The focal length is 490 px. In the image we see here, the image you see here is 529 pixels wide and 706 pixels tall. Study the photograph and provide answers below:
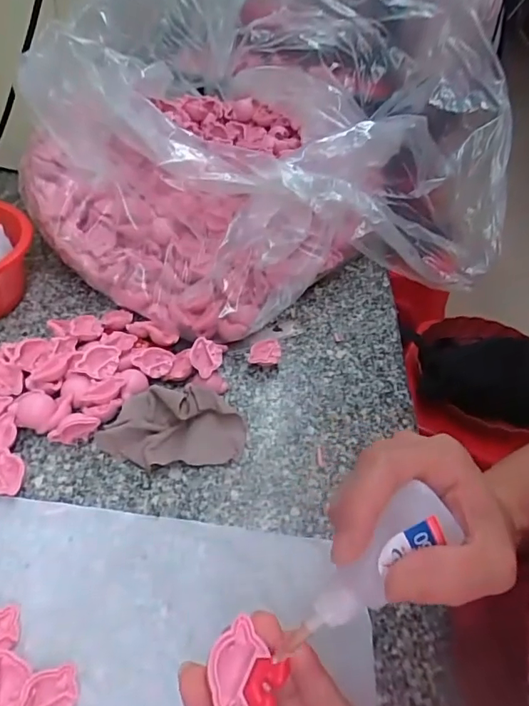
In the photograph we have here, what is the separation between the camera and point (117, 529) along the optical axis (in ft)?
1.139

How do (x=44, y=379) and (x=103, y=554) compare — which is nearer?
(x=103, y=554)

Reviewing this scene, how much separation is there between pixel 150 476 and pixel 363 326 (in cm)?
27.5

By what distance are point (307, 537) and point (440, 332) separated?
23.55 inches

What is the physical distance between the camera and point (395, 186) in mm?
532

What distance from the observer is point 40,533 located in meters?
0.340

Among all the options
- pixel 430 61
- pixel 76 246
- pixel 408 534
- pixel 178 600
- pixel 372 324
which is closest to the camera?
pixel 408 534

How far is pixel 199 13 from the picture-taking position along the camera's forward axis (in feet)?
2.239

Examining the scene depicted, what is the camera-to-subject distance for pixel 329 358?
491 millimetres

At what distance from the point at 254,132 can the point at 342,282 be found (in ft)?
0.795

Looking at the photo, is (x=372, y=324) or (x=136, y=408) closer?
(x=136, y=408)

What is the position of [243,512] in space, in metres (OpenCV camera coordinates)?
(-0.016, 0.120, 0.368)

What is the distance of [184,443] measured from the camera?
15.45 inches

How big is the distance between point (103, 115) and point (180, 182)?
0.316ft

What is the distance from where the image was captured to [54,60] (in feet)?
1.473

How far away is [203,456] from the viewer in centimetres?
39.1

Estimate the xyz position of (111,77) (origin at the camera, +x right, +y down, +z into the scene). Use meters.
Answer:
(-0.143, -0.258, 0.458)

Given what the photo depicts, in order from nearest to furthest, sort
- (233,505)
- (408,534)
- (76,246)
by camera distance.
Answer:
(408,534) < (233,505) < (76,246)

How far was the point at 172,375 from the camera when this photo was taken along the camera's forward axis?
44.1 centimetres

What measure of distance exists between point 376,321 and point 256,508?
260mm

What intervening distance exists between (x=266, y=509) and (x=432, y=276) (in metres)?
0.314

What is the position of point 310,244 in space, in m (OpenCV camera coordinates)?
(0.048, -0.112, 0.506)
